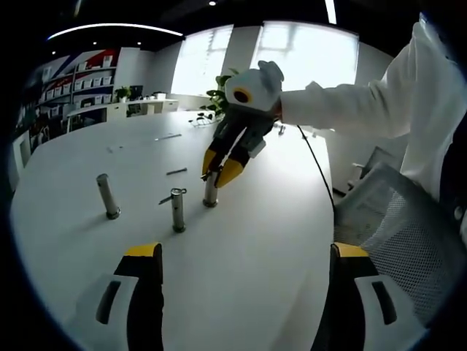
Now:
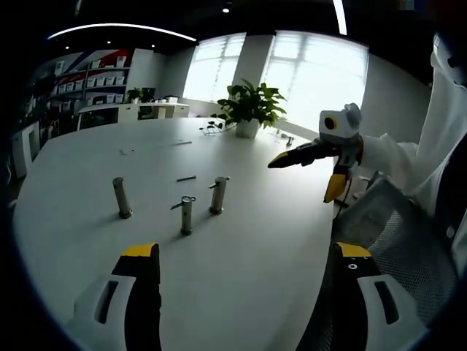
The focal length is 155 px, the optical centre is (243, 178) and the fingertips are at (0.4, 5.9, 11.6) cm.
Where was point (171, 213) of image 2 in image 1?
[161, 208]
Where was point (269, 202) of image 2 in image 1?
[265, 192]
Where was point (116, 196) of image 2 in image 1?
[101, 195]
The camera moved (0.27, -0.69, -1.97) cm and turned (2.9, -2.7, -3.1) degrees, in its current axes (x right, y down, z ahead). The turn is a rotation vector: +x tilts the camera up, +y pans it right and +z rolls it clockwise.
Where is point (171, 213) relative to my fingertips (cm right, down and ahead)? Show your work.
Same point in image 1: (161, 208)
Lens distortion: too large to triangulate
Depth by eye ~ 24.0 cm
Right of the camera ~ -12.4 cm
Down from the camera ~ 5.9 cm
From the fingertips = (right, down, depth) - fingertips = (-12.4, 5.9, 24.0) - (0.4, 5.9, 11.6) = (-12.8, 0.0, 12.4) cm
Between the fingers? no
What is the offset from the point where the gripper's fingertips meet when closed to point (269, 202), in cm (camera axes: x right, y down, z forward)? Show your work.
Same point in image 1: (265, 192)
Lens distortion: small
Corrected for the turn = (265, 192) rotated by (-2.9, 2.7, 3.1) degrees = (272, 201)
Disparity in x = 272 - 269 = 3 px, too small to triangulate
Depth by eye ~ 34.3 cm
Right of the camera ~ 5.9 cm
Down from the camera ~ 5.4 cm
From the fingertips = (right, down, depth) - fingertips = (5.9, 5.4, 34.3) - (0.4, 5.9, 11.6) = (5.5, -0.5, 22.7) cm
Between the fingers? no
